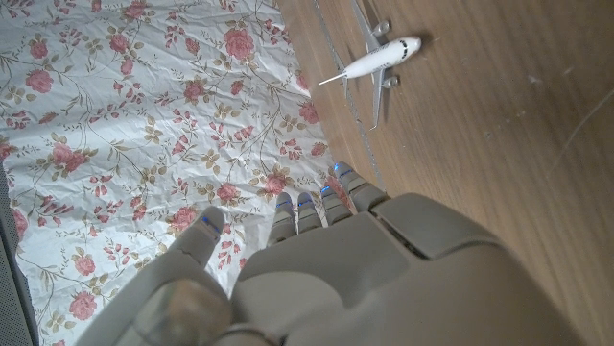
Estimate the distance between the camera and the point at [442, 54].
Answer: Maybe 14.7 cm.
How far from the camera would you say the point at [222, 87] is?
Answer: It's about 59.8 cm away.
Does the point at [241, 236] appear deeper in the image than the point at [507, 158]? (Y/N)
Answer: Y
